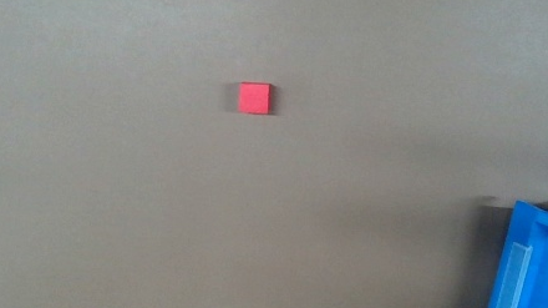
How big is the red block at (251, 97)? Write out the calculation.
Physical size ≈ 3.7 cm
Edges: (239, 97), (271, 99)
Size in the image = √((271 - 239)² + (99 - 97)²) = 32 px
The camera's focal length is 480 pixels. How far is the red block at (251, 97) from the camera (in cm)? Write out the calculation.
Distance from the camera = focal length × physical size / size in the image = 480 × 3.7 / 32 = 55.5 cm
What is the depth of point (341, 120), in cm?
58.5
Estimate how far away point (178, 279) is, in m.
0.639
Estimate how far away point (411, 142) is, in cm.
58.5
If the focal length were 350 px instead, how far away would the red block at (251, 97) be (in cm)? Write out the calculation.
Distance from the camera = focal length × physical size / size in the image = 350 × 3.7 / 32 = 40.5 cm
